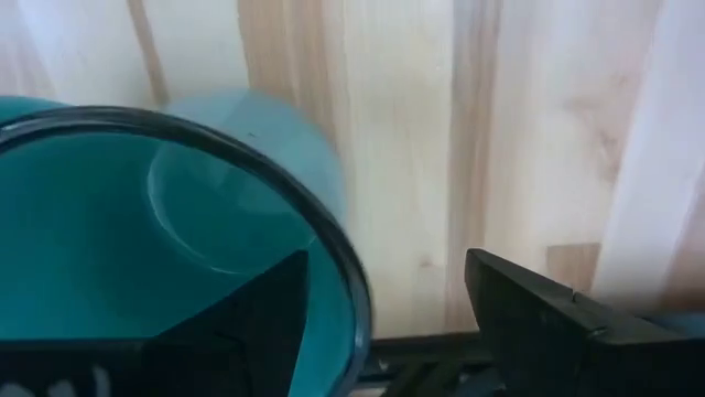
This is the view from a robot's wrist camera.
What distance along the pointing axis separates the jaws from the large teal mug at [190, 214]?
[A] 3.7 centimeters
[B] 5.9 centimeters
B
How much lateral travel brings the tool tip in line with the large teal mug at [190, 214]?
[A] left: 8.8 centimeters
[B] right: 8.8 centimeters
A
